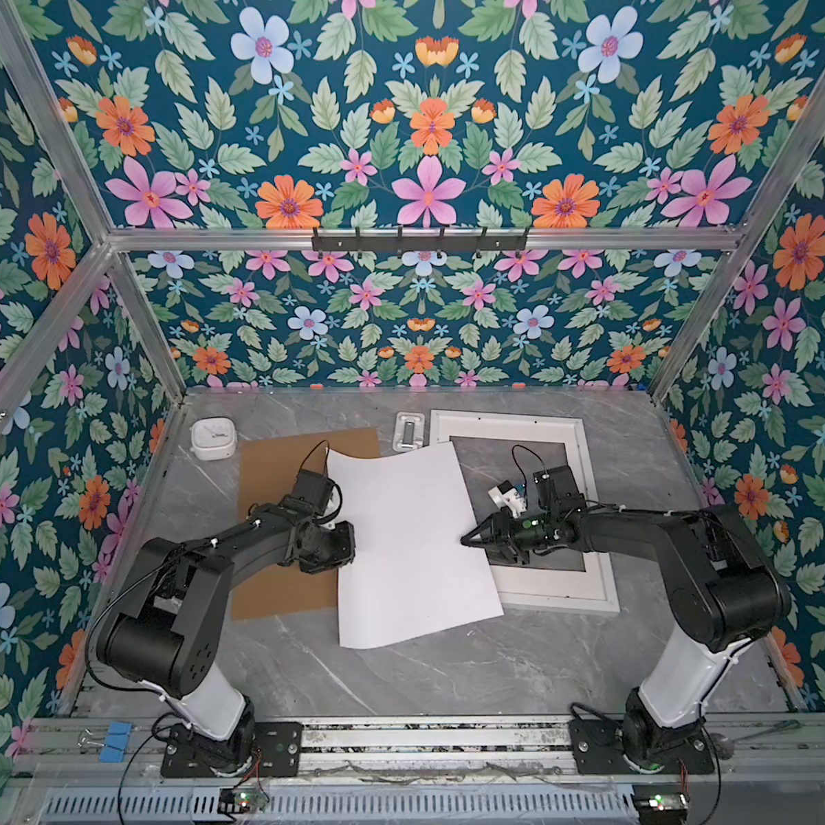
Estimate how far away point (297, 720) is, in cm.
77.4
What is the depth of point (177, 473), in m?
1.08
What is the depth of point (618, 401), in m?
1.21
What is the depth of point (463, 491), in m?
0.99
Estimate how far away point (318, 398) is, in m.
1.22
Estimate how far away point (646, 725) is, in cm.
66.1
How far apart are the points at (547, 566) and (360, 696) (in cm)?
40.5
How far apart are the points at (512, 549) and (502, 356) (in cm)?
51.0
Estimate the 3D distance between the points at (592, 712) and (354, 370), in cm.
83.4
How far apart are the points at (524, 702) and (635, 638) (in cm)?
22.8
